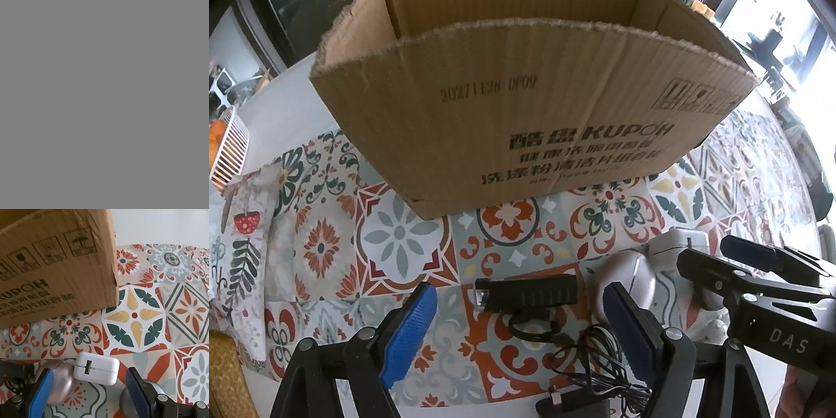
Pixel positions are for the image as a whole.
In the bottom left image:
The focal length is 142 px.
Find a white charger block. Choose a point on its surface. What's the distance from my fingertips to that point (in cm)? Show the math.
Where the fingertips would meet: at (90, 372), depth ~ 12.9 cm
White charger block: at (98, 367), depth ~ 13.3 cm
Ahead = object depth - fingertip depth = 13.3 - 12.9 = 0.4 cm
Right of the fingertips ~ 0.8 cm
Down from the fingertips ~ -0.4 cm
Total distance = sqrt(ahead**2 + right**2 + down**2) = sqrt(0.4**2 + 0.8**2 + (-0.4)**2) = 1.0 cm
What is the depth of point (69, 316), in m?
0.20
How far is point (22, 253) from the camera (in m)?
0.08
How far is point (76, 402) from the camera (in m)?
0.17
